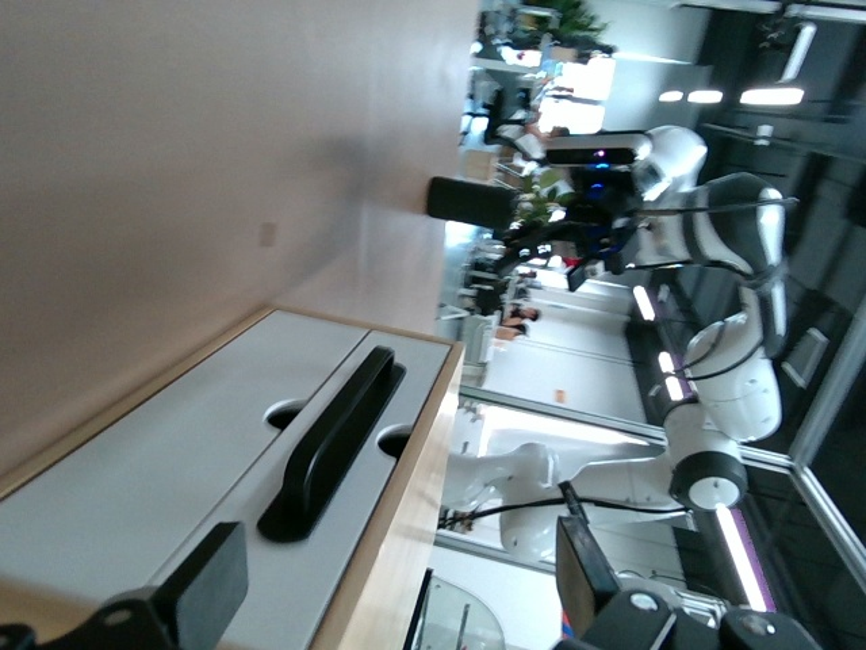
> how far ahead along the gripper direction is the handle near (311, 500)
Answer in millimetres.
123
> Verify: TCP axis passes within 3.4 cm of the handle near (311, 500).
Nope.
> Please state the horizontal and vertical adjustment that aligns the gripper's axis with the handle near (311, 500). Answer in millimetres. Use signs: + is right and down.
-59, 43
